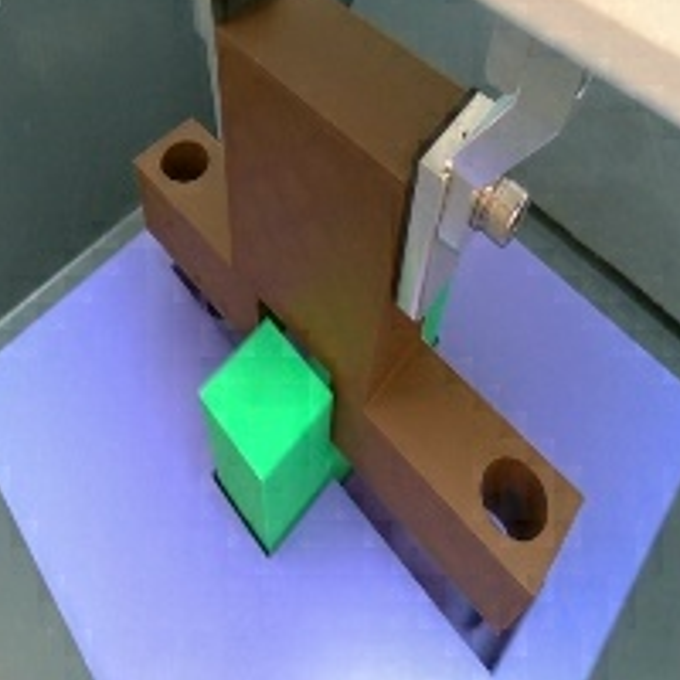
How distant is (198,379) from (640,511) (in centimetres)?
18.0

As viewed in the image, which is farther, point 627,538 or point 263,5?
point 627,538

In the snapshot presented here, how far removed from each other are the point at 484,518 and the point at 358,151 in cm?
8.7

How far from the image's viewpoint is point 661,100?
0.066 metres

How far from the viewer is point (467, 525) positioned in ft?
0.497

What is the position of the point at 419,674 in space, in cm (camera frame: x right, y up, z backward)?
(2.7, -8.5, -18.5)

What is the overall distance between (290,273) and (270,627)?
0.096 metres

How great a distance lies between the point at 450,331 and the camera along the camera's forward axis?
0.243 meters

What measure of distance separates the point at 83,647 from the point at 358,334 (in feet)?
0.416

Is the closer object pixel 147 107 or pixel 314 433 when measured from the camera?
pixel 314 433

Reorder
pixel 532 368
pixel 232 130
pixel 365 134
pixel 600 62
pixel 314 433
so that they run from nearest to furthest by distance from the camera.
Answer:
pixel 600 62 → pixel 365 134 → pixel 232 130 → pixel 314 433 → pixel 532 368

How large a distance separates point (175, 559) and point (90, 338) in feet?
0.281

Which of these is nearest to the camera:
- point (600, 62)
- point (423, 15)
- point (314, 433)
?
point (600, 62)

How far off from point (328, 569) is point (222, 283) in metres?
0.088

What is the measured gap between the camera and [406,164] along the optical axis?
10.9 cm

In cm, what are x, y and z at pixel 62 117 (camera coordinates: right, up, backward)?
(-15.3, 9.2, -27.6)

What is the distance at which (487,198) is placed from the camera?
0.351ft

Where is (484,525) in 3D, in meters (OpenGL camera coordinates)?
(0.040, -0.038, -0.152)

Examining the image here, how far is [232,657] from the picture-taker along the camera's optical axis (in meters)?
0.182

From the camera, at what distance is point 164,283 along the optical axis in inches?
9.52

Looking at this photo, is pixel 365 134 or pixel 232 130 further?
pixel 232 130

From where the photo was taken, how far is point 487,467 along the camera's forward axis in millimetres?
165

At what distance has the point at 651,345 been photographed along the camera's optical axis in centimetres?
31.7
